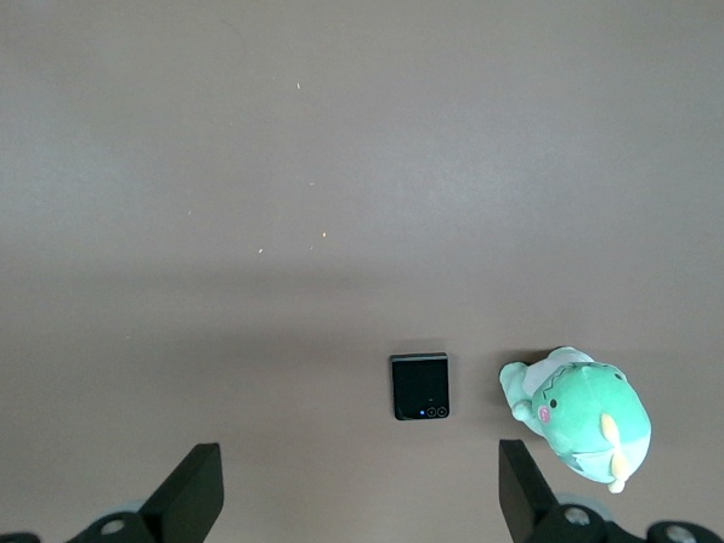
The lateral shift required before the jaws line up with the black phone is 0.052 metres right.
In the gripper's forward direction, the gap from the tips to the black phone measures 0.414 metres.
